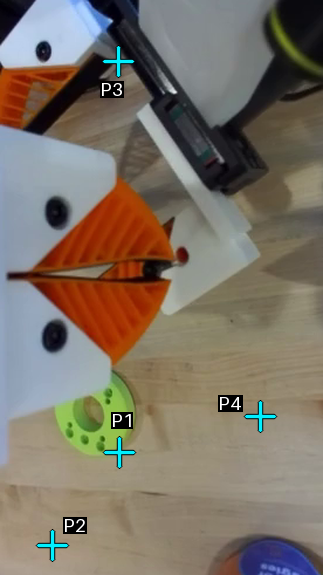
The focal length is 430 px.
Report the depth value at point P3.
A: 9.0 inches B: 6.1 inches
A

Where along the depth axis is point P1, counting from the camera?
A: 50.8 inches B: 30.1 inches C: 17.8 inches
C

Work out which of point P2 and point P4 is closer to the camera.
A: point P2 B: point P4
B

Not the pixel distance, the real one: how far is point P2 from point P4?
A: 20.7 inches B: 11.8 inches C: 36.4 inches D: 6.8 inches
B

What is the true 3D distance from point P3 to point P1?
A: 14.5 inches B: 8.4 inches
A

